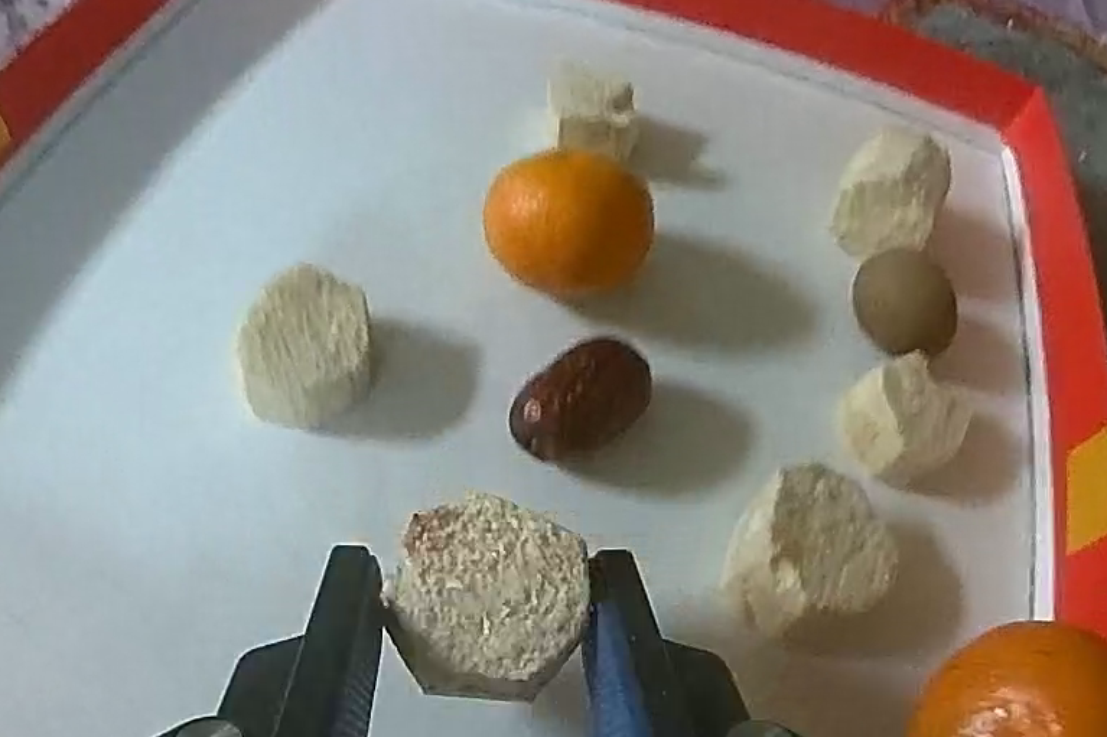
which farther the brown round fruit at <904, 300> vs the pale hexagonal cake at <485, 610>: The brown round fruit
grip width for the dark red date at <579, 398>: 2 cm
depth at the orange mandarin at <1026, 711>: 9 cm
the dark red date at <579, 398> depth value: 15 cm
